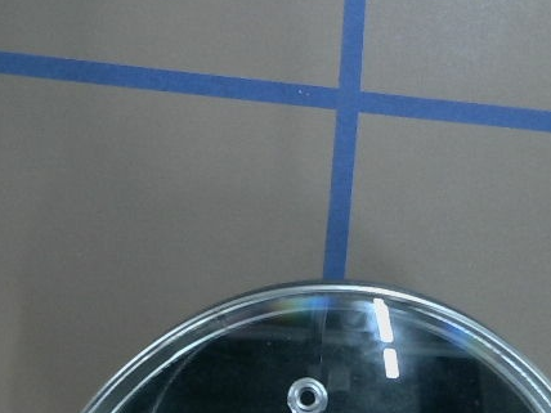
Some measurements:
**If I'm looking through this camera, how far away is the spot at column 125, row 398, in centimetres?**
Depth: 19.8 cm.

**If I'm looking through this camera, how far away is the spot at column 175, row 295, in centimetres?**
Depth: 26.4 cm.

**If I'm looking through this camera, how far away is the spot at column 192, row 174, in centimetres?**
Depth: 27.0 cm.

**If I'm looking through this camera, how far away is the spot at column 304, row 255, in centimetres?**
Depth: 26.7 cm.

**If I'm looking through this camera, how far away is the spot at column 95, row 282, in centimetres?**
Depth: 26.4 cm.

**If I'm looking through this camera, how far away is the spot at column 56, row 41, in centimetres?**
Depth: 27.6 cm.

